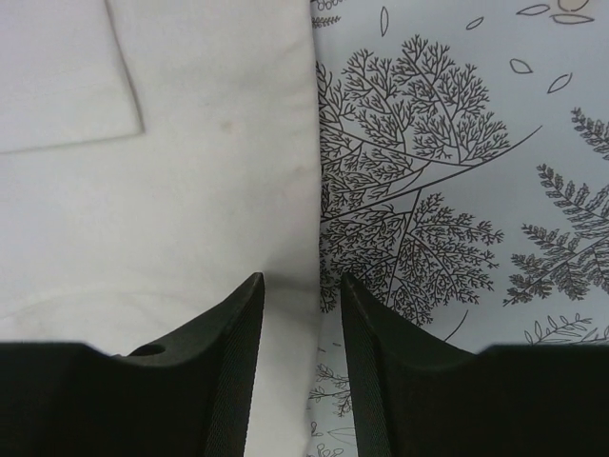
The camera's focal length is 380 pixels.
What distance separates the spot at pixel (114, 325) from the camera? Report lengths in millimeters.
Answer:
193
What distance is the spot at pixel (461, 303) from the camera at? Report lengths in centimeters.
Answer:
14.5
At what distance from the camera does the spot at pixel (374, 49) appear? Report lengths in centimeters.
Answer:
11.3
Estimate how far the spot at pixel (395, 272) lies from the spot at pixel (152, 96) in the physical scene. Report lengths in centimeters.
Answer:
11.1
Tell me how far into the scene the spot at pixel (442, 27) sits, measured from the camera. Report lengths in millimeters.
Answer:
107
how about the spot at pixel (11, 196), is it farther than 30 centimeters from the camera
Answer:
no
